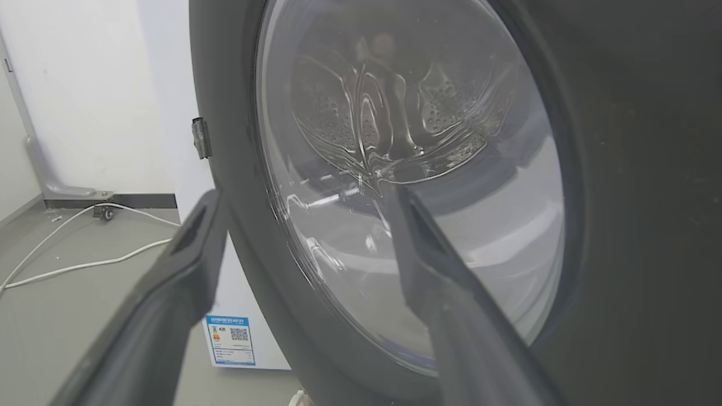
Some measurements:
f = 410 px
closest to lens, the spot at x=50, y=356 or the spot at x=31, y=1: The spot at x=50, y=356
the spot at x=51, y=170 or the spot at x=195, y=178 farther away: The spot at x=51, y=170
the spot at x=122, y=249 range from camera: 102 cm
